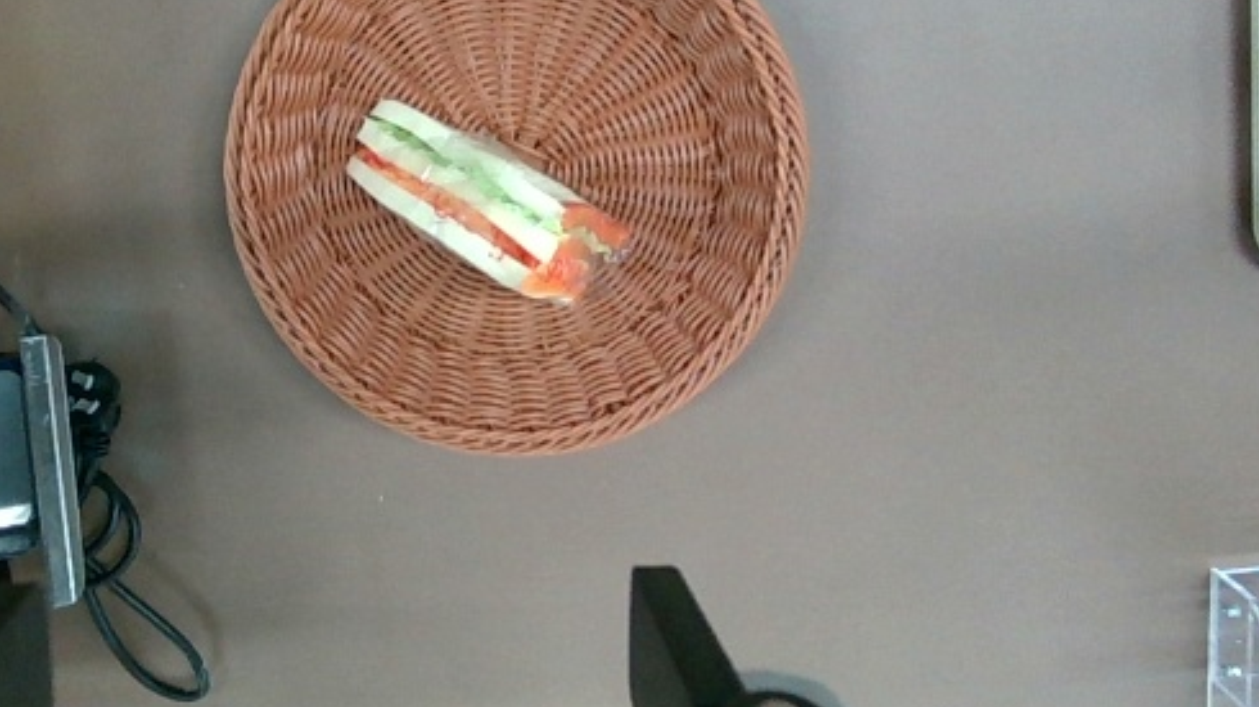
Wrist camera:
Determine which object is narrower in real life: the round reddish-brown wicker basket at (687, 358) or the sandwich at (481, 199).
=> sandwich
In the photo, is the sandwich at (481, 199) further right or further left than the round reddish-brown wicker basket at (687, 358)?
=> left
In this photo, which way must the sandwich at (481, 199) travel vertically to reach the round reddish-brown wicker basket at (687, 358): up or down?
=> down
